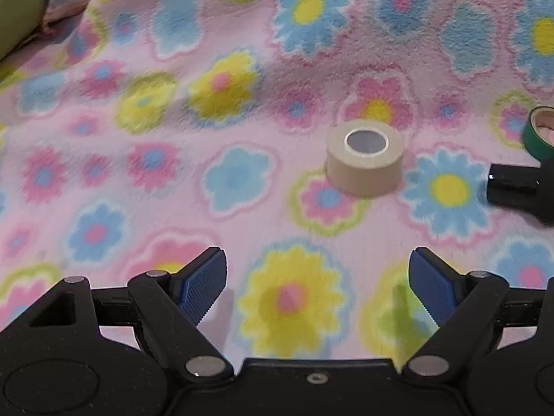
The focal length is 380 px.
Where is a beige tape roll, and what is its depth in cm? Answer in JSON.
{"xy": [364, 165], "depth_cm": 21.6}
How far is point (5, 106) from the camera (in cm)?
23.2
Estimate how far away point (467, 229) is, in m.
0.204
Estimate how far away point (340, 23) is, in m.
0.255
